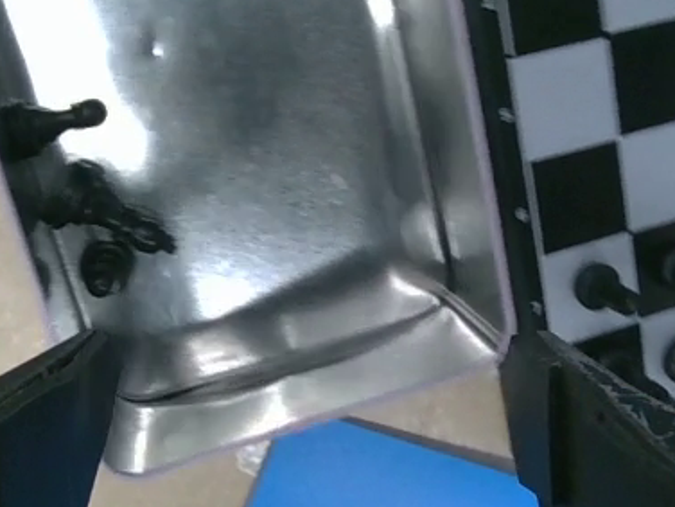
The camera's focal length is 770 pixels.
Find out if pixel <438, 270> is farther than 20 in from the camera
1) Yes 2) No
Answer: 2
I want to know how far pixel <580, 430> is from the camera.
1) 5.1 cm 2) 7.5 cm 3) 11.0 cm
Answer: 3
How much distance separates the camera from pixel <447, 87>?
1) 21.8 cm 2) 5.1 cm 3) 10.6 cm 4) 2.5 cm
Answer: 1
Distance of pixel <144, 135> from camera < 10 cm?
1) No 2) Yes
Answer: 1
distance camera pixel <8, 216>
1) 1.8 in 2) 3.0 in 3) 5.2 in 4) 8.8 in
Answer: 4
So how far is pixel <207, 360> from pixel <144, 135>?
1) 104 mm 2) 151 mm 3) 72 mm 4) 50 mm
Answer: 3
